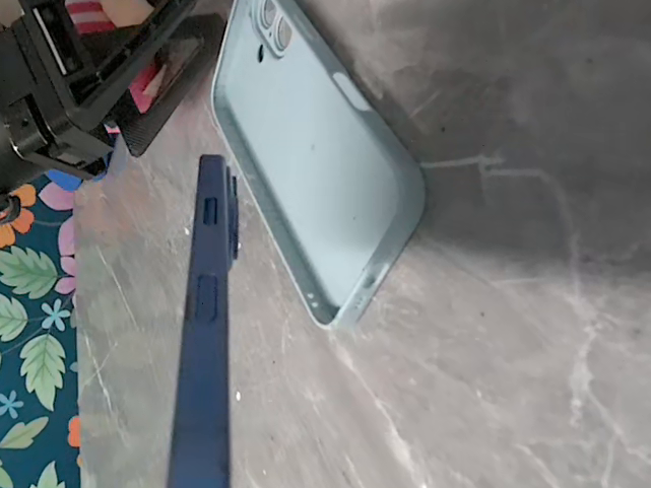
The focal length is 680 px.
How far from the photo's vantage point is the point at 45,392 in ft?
2.349

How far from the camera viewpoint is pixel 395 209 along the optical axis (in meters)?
0.247

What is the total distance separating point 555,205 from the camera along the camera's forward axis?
197mm

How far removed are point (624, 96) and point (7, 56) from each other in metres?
0.210

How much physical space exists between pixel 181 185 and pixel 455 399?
239 millimetres

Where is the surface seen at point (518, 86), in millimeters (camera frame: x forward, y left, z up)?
(205, -51, 41)

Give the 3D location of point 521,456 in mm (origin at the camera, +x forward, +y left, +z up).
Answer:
(207, -52, -56)

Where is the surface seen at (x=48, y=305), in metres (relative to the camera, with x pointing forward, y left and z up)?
(0.715, 0.310, -0.065)

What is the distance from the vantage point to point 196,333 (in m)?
0.108

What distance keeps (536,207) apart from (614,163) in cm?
2.4

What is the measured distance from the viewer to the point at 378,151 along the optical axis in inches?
10.01

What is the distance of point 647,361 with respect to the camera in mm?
177

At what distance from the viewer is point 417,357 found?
0.241 m

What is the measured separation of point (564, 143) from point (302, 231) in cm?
12.7

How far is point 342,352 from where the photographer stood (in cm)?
27.6

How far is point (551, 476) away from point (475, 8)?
12.7 cm

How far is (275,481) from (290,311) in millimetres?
78

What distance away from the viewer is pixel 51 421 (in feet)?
2.364
